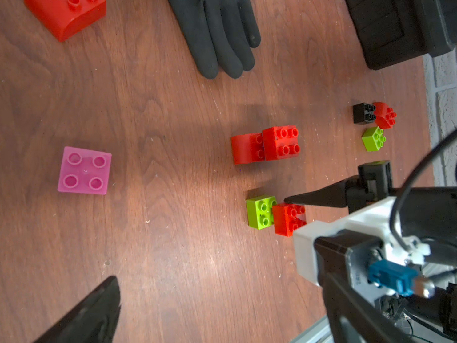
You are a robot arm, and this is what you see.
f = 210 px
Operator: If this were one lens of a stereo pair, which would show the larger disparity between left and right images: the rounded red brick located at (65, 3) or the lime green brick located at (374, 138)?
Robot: The rounded red brick
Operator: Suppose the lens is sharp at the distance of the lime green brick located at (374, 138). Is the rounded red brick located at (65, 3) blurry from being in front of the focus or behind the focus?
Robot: In front of the focus
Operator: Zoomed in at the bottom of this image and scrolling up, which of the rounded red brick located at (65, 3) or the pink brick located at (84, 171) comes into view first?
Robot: The pink brick
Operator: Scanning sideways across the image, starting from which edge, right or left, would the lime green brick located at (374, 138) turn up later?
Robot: Left
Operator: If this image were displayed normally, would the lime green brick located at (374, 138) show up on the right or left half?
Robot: Right
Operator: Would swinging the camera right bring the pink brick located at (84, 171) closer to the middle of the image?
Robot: No
